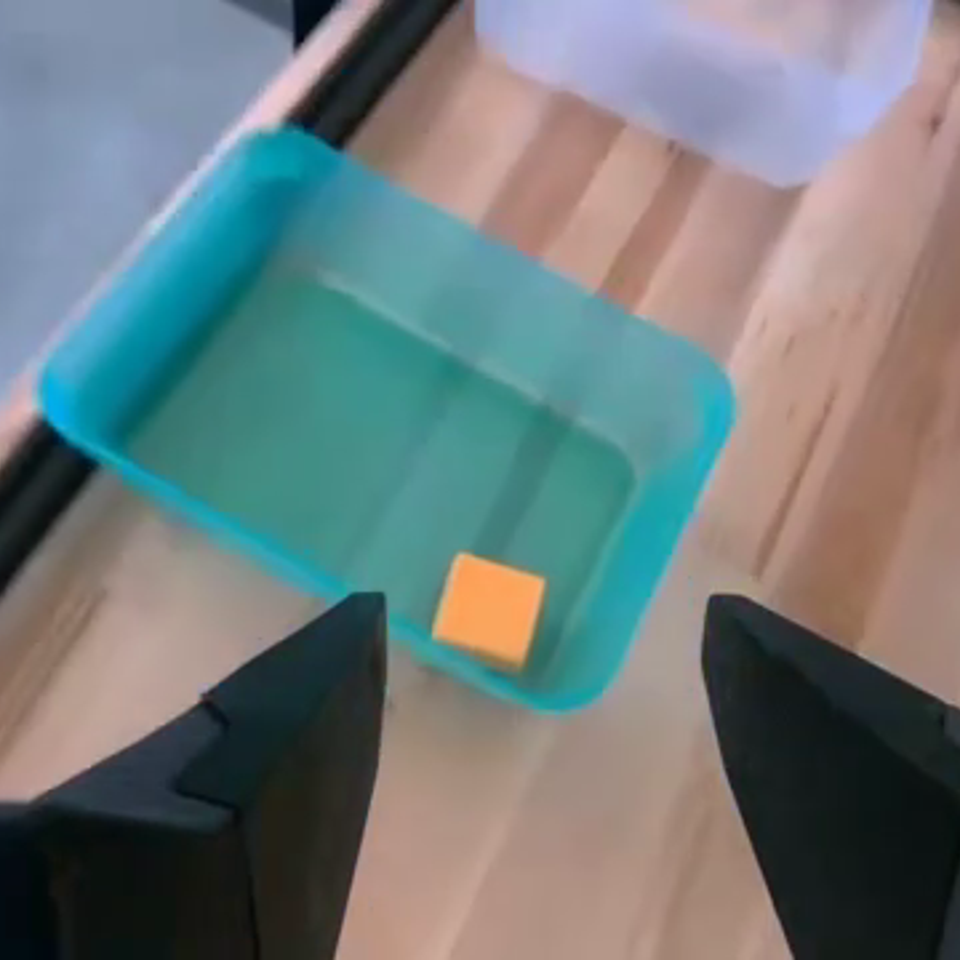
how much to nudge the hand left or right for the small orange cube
0.8 centimetres to the left
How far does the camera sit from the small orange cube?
around 27.7 centimetres
